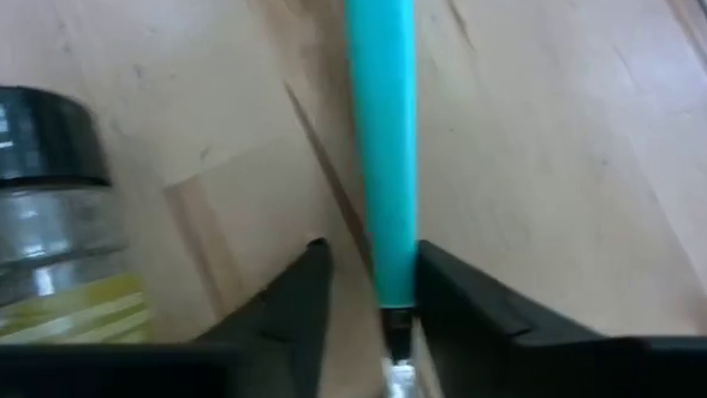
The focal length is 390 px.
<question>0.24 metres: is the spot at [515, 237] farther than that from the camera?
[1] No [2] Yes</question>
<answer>1</answer>
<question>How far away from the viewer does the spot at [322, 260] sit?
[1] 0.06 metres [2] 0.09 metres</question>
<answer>2</answer>
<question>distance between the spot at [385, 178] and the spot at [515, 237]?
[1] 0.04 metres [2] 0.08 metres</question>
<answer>1</answer>
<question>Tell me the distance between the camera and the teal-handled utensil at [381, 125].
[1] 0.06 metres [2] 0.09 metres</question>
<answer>2</answer>
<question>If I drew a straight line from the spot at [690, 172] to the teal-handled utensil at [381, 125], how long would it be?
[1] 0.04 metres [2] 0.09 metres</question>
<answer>2</answer>
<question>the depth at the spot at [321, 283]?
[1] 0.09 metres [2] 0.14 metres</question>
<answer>1</answer>
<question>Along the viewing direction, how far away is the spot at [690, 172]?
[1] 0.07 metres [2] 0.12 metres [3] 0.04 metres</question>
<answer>2</answer>
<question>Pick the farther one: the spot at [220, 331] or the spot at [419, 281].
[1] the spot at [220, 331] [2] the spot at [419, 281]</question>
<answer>2</answer>
